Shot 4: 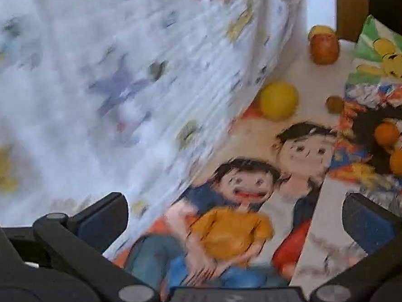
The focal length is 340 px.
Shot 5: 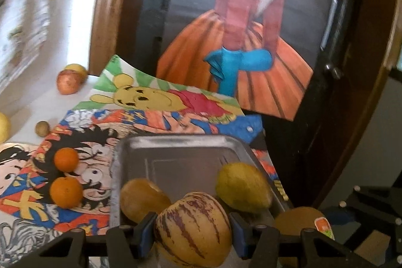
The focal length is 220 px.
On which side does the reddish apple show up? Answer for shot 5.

left

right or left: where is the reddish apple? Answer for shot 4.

right

